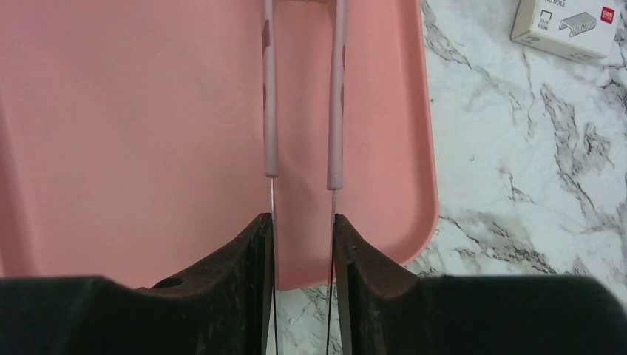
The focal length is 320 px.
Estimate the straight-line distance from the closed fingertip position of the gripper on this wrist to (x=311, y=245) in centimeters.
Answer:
3.7

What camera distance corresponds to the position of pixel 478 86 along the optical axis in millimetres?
193

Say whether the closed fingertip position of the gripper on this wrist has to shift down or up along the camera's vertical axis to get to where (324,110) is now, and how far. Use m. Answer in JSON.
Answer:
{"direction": "up", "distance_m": 0.057}

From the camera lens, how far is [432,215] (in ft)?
0.596

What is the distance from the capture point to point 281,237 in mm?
179

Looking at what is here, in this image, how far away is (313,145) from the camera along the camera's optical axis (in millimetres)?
178

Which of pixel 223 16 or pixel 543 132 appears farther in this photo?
pixel 543 132

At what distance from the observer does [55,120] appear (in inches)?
6.20

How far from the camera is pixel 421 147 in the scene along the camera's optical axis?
18.3 centimetres

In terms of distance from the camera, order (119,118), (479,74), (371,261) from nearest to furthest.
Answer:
(371,261), (119,118), (479,74)

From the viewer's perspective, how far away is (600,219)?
0.213 meters

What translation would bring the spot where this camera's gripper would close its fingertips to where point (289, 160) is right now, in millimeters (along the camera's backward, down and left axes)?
(-27, -29, 9)

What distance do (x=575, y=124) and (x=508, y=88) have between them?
0.054m

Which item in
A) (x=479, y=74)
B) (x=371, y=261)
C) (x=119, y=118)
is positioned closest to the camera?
(x=371, y=261)

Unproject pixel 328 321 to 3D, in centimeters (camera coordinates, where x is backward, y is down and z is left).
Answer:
(-18.9, 8.3, -0.8)

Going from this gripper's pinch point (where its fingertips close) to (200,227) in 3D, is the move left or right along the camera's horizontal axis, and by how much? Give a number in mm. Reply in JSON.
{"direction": "left", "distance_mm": 56}

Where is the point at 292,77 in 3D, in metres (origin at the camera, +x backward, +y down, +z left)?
(-0.173, -0.055, 0.012)

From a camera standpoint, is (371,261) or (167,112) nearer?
(371,261)

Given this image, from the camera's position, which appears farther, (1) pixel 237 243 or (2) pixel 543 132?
(2) pixel 543 132

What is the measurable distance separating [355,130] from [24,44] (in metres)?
0.169

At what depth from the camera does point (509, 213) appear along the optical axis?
0.664 feet

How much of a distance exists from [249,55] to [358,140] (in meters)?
0.075

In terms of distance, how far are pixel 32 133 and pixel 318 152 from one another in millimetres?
143

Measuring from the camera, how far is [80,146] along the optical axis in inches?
6.30

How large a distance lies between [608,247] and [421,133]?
16.0 centimetres

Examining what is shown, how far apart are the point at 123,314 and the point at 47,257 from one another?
171mm

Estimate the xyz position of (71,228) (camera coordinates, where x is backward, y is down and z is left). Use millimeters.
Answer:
(-162, 25, 124)
